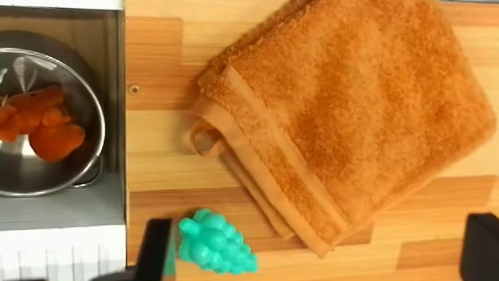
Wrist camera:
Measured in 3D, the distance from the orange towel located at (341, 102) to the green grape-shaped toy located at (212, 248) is 13 centimetres.
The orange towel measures 17 centimetres across.
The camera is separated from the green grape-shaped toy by 37 centimetres.
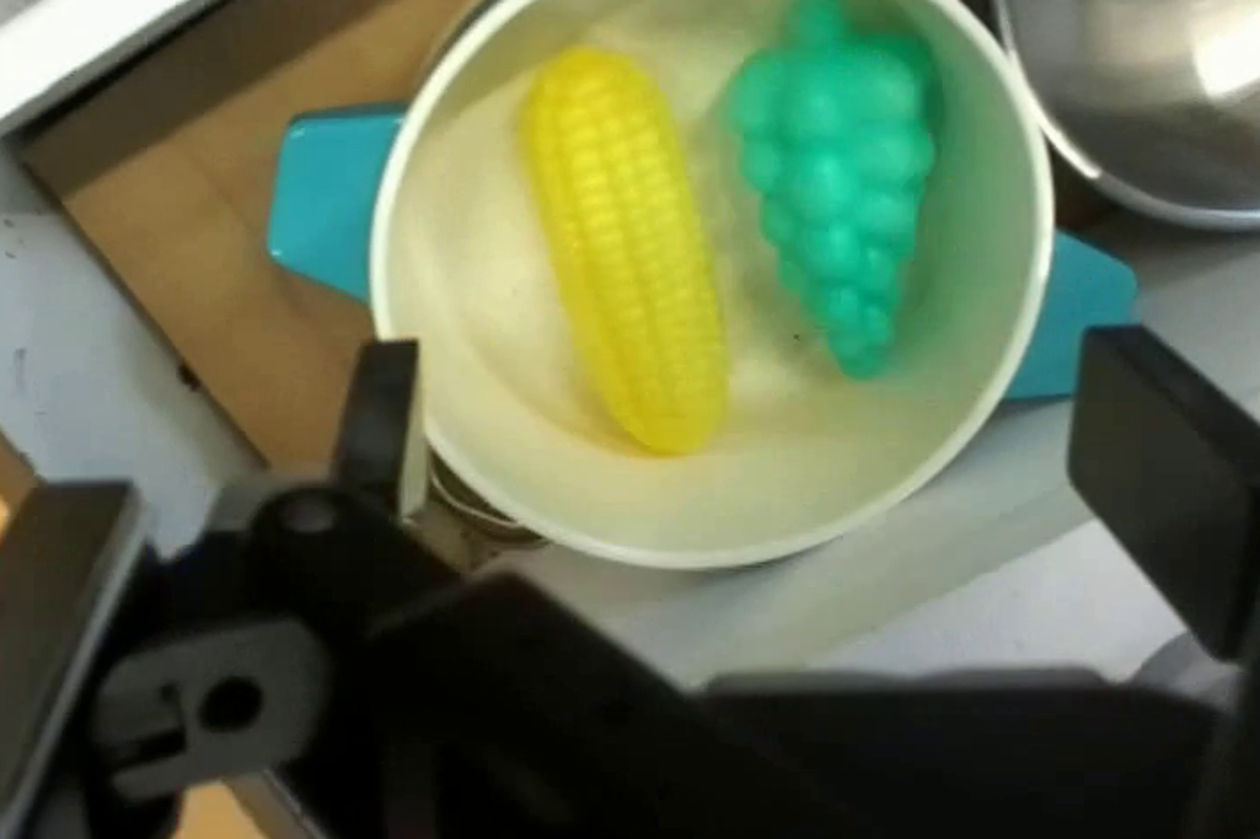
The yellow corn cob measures 3 centimetres across.
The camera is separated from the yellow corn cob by 26 centimetres.
